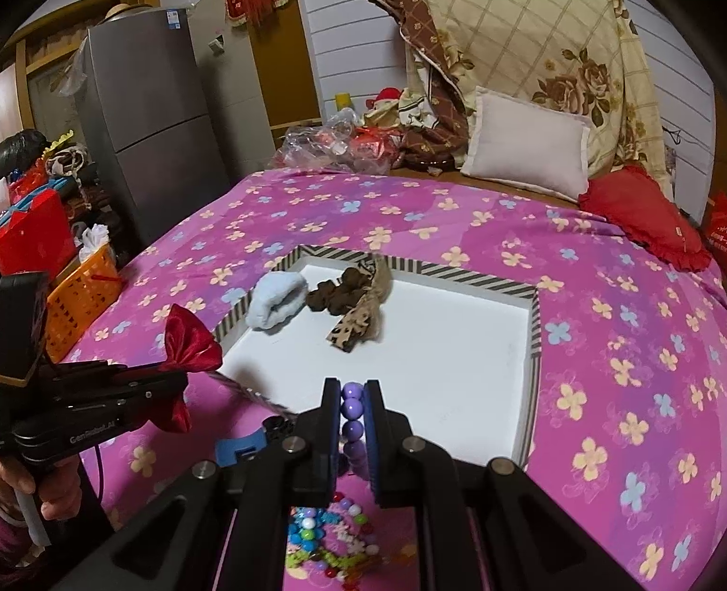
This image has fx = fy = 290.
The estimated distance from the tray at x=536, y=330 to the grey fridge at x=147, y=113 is 1533 millimeters.
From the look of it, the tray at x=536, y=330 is 255 millimeters from the camera.
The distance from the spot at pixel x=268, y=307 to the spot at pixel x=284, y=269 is 90 millimeters.
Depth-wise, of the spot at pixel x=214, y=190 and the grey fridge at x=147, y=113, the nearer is the grey fridge at x=147, y=113.
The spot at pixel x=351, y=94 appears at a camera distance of 1040 millimeters.
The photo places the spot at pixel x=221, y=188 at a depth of 1349 millimeters.
